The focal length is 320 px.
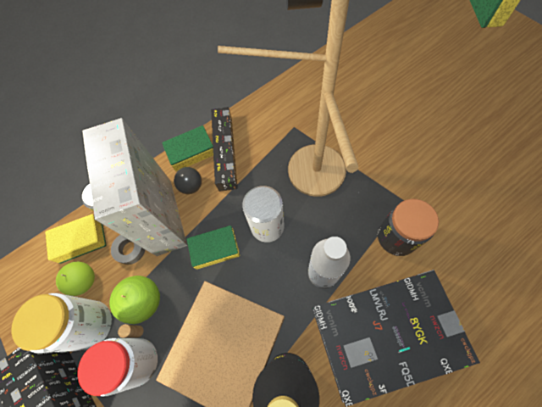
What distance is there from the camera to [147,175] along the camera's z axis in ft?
1.721

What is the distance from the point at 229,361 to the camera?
500mm

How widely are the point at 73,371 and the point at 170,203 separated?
326mm

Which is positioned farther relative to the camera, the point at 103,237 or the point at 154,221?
the point at 103,237

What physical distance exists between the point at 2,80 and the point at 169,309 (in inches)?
78.61

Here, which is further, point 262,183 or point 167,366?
point 262,183

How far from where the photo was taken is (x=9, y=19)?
6.524ft

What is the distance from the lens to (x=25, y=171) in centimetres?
153.2

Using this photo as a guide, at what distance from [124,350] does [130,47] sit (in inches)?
72.97

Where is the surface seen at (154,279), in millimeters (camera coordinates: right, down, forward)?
(-223, 145, 608)

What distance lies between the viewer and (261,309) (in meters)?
0.528

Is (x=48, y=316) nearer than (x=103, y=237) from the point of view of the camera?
Yes

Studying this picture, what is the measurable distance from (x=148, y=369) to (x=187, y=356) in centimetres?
7.0

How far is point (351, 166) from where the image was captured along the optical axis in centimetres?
33.7

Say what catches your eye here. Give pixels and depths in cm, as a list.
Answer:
- book [392,337]: 50.9 cm
- box [131,189]: 44.2 cm
- sponge [188,148]: 68.1 cm

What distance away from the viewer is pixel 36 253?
0.645 meters

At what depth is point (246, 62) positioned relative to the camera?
1717 millimetres

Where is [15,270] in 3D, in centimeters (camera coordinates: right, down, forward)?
(-50.9, 13.4, 63.3)
